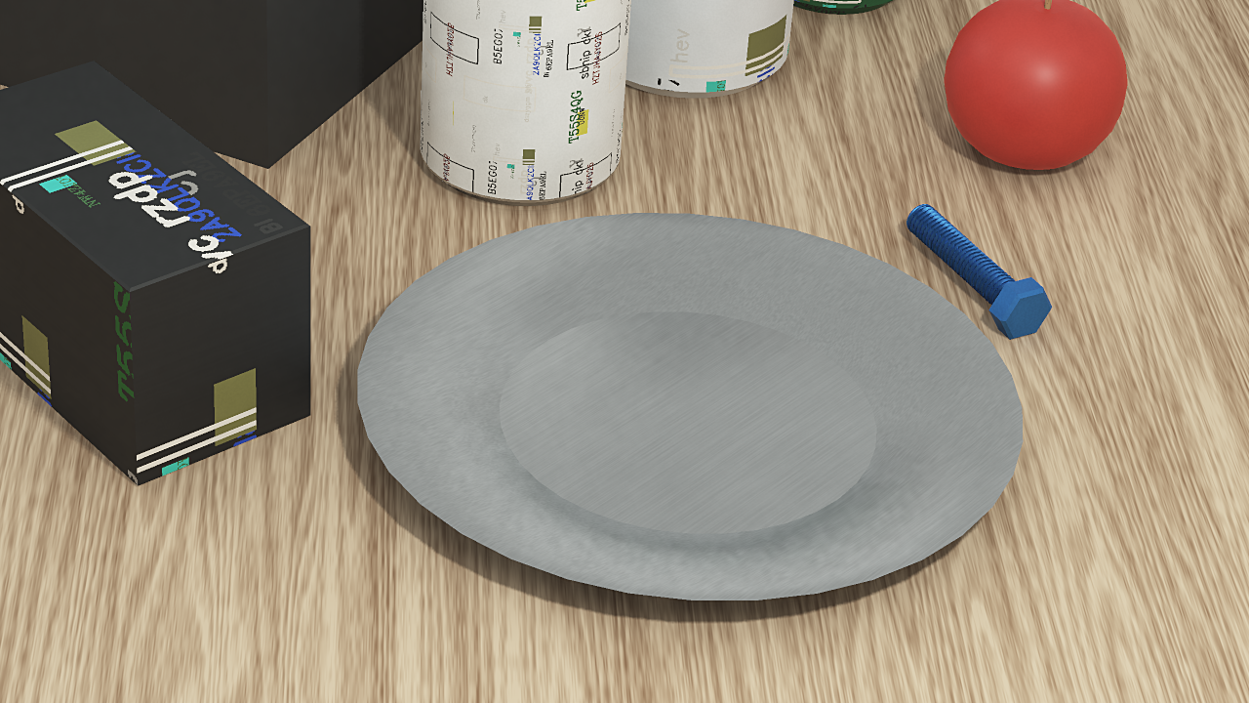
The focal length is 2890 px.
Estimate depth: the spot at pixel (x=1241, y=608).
0.879 metres
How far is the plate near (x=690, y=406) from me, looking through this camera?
0.941 metres
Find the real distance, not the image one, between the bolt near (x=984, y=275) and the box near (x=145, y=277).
0.302 metres
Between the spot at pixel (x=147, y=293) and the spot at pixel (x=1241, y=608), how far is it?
0.343 metres
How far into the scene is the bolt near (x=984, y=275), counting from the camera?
1.002 metres
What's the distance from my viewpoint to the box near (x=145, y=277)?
0.859 metres
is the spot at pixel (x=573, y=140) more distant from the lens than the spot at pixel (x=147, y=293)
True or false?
true
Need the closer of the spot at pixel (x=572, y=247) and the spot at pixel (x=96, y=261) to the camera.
the spot at pixel (x=96, y=261)
